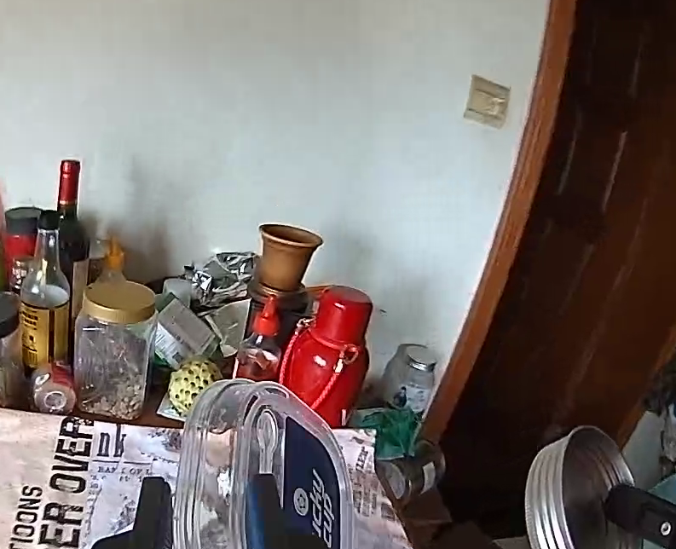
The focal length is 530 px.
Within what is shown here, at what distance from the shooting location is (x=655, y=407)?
54.57 inches

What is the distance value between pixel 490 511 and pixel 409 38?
167.8 cm

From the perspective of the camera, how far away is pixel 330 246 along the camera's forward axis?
0.952 m

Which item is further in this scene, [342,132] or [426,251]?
[426,251]

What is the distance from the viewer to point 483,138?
37.89 inches

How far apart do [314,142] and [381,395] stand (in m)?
0.535

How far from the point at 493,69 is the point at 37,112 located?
794 mm

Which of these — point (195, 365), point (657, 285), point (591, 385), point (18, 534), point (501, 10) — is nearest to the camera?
point (18, 534)

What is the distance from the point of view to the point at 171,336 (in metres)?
0.684

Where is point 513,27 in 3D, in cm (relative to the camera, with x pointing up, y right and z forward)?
(47.6, 35.9, 89.2)

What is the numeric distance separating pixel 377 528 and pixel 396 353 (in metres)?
0.559

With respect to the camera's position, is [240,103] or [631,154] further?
[631,154]

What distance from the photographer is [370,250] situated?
98.2 centimetres

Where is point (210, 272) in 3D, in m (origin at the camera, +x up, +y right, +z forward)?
(0.005, -0.210, 0.854)

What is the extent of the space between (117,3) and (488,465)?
6.598 ft

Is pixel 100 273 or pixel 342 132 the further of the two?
pixel 342 132

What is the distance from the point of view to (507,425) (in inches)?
76.87

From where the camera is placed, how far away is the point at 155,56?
733 millimetres

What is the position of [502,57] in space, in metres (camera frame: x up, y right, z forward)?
(0.415, 0.330, 0.909)

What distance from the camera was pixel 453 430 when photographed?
2.149 m

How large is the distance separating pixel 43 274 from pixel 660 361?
1652 millimetres

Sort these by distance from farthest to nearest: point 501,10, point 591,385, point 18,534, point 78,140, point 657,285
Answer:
point 591,385, point 657,285, point 501,10, point 78,140, point 18,534

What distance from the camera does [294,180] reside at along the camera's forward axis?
884 millimetres
